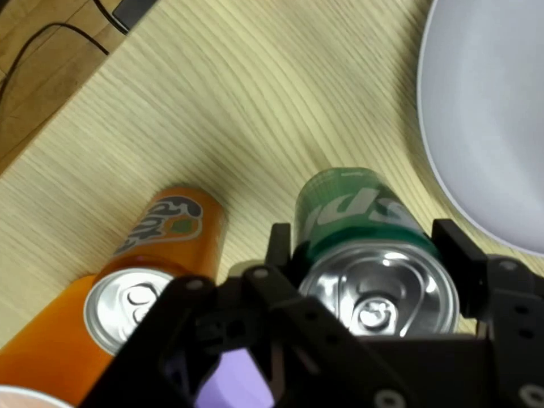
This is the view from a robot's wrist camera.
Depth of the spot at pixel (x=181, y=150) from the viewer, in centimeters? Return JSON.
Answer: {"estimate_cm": 27.2}
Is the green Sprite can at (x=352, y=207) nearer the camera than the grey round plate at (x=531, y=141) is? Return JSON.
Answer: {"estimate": true}
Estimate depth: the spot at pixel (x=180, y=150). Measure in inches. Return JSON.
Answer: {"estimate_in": 10.7}
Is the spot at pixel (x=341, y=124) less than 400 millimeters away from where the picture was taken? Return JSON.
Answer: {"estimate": true}
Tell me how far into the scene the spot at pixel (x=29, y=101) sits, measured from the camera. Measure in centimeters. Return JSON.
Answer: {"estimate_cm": 98.6}
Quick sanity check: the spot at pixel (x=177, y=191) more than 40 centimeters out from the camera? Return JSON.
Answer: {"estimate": false}
